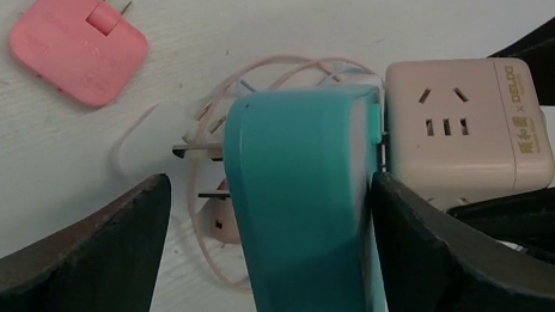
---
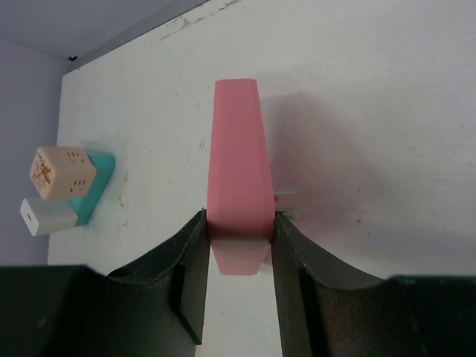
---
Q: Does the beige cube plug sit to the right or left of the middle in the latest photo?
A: left
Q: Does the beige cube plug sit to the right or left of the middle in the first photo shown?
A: right
